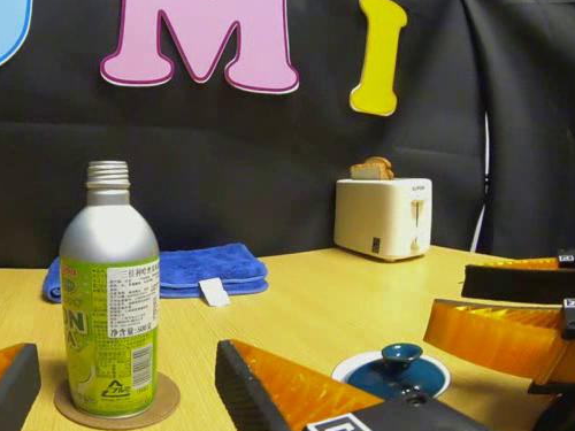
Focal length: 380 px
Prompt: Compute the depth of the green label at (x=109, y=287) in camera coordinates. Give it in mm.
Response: 162 millimetres.

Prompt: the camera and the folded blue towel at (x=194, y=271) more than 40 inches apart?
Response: No.

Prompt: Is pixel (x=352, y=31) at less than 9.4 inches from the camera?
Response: No.

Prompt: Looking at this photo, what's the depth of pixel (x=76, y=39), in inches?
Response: 13.1 inches.

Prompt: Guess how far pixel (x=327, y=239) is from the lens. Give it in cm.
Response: 63.4 centimetres.

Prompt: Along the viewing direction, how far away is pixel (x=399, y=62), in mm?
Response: 653 millimetres.

